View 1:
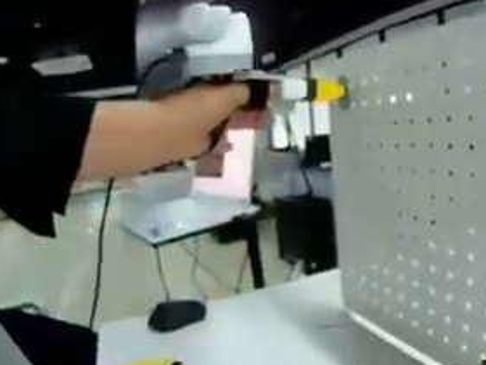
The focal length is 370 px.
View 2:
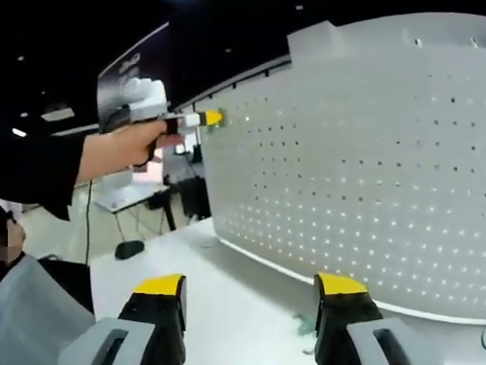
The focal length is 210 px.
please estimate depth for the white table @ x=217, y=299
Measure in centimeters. 33.1
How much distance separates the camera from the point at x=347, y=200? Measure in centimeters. 25.9
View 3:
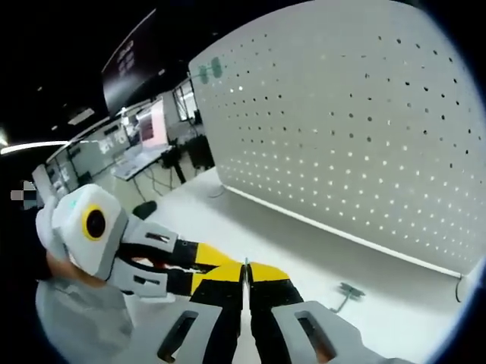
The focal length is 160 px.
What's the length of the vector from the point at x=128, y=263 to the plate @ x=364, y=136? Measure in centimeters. 28.5
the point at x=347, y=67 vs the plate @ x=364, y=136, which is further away plate @ x=364, y=136
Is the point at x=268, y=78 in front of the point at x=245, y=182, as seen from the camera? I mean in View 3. yes
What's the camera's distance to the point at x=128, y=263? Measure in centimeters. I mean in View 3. 10.5
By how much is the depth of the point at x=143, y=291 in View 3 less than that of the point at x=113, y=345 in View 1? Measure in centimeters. 41.1
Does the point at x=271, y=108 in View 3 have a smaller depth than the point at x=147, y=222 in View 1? yes
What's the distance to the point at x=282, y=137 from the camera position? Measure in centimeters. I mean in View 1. 513.2
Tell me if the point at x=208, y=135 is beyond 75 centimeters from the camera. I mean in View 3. no
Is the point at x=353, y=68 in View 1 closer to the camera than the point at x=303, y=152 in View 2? no
